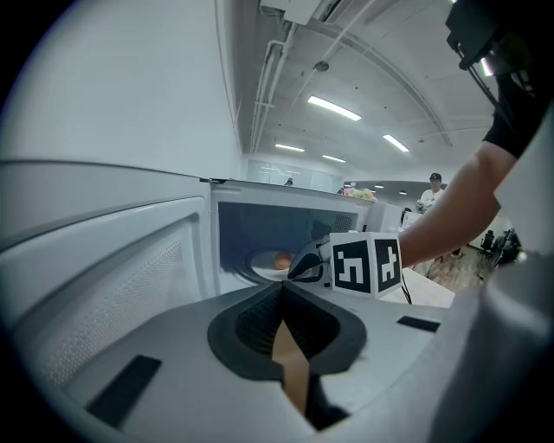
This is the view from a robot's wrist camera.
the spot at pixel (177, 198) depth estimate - 3.9in
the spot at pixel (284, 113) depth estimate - 125.2in
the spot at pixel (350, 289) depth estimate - 4.8in
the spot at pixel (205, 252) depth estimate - 6.9in
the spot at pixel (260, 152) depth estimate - 183.8in
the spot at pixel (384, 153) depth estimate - 154.1in
